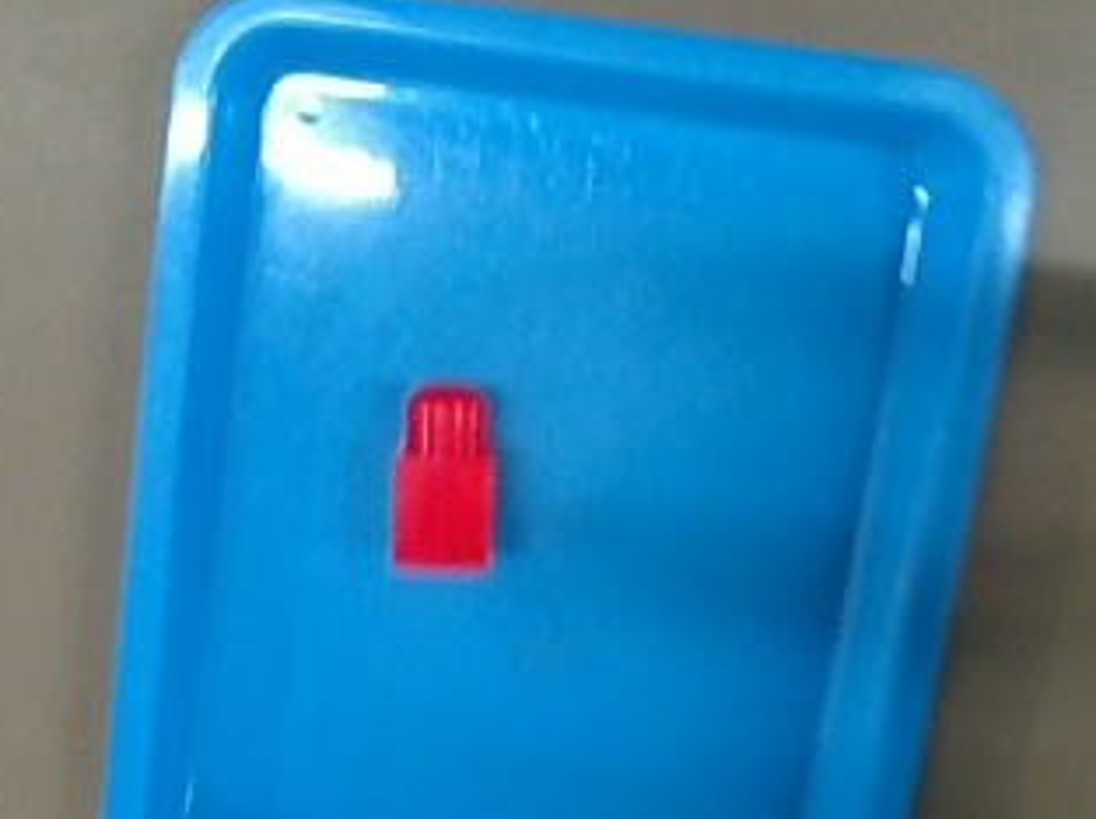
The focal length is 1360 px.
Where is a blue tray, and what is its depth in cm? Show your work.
Pixel: (509, 796)
Opposite edges: (138, 466), (953, 578)
Size in pixels = sqrt((953 - 138)**2 + (578 - 466)**2) = 823 px
Actual size ~ 26.6 cm
Depth = focal length * actual size / size in pixels = 1360 * 26.6 / 823 = 44.0 cm
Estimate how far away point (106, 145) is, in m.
0.44
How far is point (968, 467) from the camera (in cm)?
43.3
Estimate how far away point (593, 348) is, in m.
0.45
